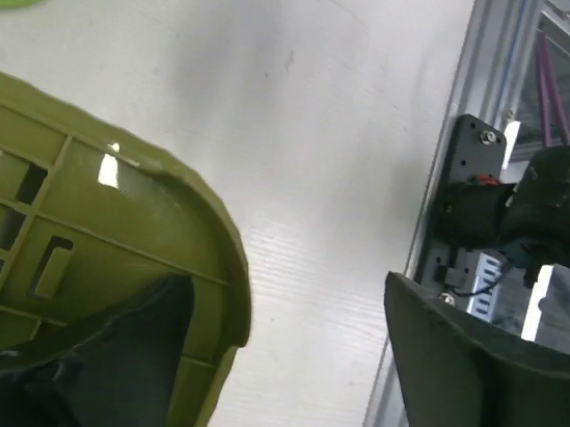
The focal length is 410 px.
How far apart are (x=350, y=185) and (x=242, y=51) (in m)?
0.14

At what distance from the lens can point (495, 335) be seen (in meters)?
0.09

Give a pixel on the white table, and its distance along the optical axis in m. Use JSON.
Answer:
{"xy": [347, 134], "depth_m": 0.351}

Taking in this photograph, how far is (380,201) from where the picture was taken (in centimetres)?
36.6

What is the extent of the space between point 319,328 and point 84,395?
0.28 metres

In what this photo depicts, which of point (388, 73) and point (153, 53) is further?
point (388, 73)

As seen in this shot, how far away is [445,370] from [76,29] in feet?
0.95

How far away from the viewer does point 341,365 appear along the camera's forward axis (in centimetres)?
35.0

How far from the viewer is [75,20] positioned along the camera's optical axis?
26.7 cm

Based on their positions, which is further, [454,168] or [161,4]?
[454,168]

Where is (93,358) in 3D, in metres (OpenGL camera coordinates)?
(-0.037, -0.028, -0.076)

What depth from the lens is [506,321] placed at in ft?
1.45

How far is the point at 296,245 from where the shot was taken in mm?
331

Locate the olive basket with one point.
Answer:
(108, 217)

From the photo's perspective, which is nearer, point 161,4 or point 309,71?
point 161,4

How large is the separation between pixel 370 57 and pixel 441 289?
226 millimetres

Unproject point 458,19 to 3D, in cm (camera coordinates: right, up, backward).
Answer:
(17.0, 19.0, -40.4)

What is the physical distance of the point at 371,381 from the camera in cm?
36.3

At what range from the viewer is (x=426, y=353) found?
10.0 cm
